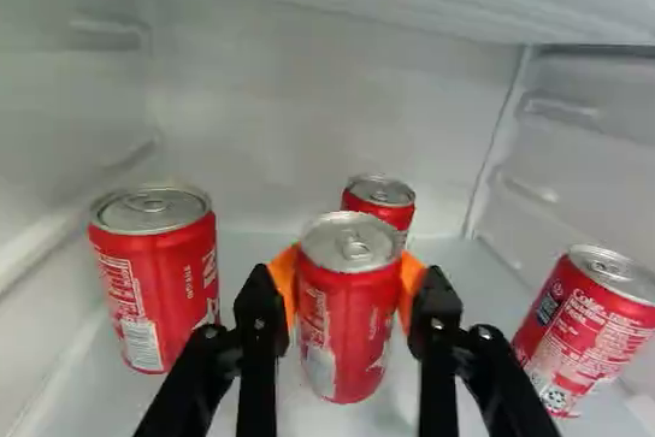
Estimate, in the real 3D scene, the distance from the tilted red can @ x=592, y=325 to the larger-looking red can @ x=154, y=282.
about 23.4 cm
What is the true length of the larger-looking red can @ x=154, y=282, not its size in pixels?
about 11.1 cm
